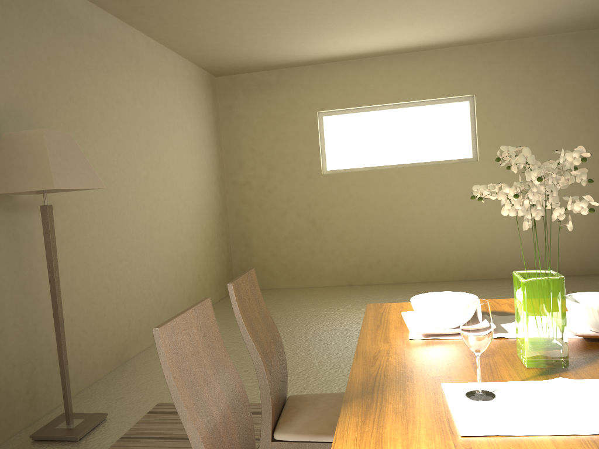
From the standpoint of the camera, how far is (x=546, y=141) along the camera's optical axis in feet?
21.2

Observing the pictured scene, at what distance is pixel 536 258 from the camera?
658cm

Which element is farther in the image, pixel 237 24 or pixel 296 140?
pixel 296 140

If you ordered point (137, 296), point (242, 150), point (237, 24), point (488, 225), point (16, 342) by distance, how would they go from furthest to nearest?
point (242, 150), point (488, 225), point (237, 24), point (137, 296), point (16, 342)

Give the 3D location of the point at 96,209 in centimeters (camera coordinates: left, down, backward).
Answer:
(161, -12, -411)

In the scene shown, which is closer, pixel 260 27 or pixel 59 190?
pixel 59 190

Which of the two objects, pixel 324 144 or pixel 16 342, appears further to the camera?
pixel 324 144

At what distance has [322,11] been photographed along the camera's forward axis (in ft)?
16.0

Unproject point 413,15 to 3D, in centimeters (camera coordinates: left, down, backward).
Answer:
(-114, -210, -521)

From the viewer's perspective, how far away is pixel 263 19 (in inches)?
196

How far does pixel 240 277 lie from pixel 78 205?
243 centimetres

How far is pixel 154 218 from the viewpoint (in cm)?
507

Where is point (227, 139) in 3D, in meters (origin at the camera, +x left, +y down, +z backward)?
(1.00, -1.18, -7.21)

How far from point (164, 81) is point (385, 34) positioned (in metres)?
2.47

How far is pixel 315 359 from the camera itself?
409cm

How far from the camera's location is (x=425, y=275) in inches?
270

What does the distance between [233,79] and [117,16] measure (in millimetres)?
2636

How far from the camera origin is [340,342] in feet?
14.7

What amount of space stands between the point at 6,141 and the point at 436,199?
514 centimetres

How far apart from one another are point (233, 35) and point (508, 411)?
5.00 metres

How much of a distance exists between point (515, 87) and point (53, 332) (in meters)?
5.81

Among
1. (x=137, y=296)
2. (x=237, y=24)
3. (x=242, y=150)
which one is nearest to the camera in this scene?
(x=137, y=296)

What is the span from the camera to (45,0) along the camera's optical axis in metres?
3.66
